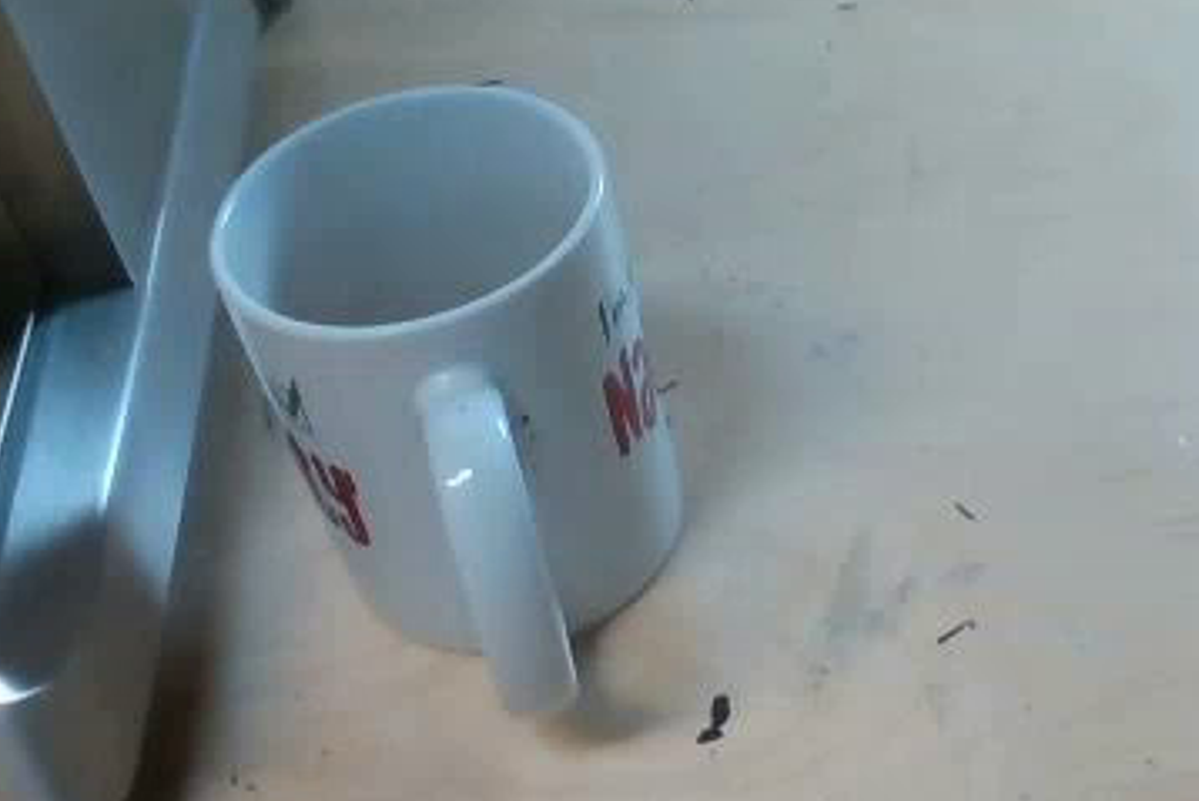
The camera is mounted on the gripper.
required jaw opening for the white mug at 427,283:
78 mm
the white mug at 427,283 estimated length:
122 mm
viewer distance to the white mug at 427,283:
470 mm
